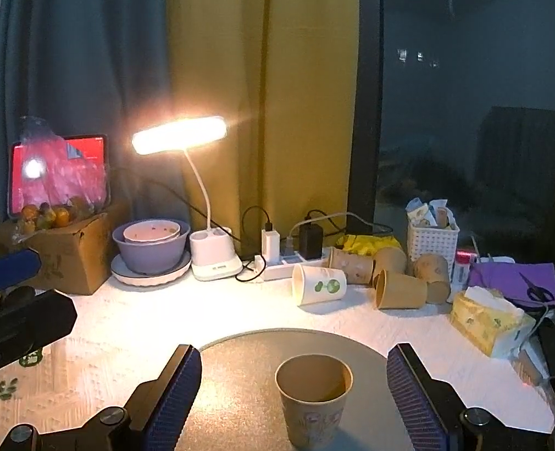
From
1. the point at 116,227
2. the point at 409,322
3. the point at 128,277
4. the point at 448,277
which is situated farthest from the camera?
the point at 116,227

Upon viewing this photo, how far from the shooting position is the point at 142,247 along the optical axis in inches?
23.63

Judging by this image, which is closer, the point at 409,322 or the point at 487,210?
the point at 409,322

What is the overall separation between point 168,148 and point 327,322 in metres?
0.385

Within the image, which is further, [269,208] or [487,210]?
[487,210]

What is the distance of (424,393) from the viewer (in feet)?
0.264

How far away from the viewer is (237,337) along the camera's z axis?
481 millimetres

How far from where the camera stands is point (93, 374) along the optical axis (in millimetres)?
376

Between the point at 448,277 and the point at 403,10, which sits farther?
the point at 403,10

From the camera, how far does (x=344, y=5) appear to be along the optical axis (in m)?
0.523

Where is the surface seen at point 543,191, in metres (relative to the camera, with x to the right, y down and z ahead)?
(0.835, -0.132, 0.824)

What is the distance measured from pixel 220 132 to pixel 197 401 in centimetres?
39.9

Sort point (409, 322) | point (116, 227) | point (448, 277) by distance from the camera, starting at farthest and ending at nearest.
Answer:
1. point (116, 227)
2. point (448, 277)
3. point (409, 322)

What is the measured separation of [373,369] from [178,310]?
1.098 feet

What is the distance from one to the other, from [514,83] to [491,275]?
57.2 cm

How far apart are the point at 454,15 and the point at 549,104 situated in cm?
42.7

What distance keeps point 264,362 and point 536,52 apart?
1083 millimetres

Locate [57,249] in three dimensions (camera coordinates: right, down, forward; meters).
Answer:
(-0.409, 0.035, 0.532)

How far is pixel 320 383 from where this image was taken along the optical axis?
1.036 ft

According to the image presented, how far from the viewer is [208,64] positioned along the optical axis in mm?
573

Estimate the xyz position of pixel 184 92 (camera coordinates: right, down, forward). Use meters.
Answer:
(-0.177, -0.256, 0.597)

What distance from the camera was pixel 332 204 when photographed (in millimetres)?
711

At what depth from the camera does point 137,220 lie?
0.774 m
